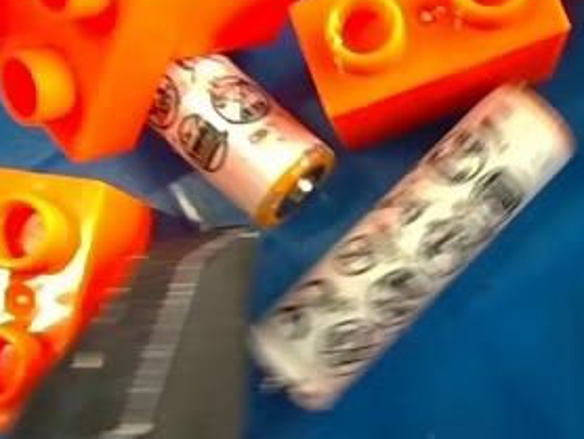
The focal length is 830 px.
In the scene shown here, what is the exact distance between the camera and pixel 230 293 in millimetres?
105

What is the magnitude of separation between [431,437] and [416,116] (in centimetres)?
4.4

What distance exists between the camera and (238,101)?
4.32 inches

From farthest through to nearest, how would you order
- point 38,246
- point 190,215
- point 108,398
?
1. point 190,215
2. point 38,246
3. point 108,398

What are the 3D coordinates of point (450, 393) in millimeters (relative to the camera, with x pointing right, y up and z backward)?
(22, -24, -111)

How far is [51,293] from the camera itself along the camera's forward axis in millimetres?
102

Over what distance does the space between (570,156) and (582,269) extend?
0.016 m

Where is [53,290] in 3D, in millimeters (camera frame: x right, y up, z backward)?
(-28, -9, -102)

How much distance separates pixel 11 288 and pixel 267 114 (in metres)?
0.038

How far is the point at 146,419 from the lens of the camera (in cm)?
6.6

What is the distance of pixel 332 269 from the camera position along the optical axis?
0.108m

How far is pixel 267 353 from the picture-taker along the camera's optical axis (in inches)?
4.21

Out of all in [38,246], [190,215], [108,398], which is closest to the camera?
[108,398]

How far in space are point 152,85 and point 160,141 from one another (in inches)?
0.62

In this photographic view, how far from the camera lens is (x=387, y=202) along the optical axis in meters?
0.110

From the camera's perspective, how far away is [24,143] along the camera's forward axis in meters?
0.130

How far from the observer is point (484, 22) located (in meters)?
0.100

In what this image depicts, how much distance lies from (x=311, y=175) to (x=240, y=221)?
16 millimetres

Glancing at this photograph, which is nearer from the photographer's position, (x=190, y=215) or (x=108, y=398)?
(x=108, y=398)

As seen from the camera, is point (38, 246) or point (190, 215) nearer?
point (38, 246)

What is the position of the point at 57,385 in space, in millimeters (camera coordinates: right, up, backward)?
(-20, -14, -73)
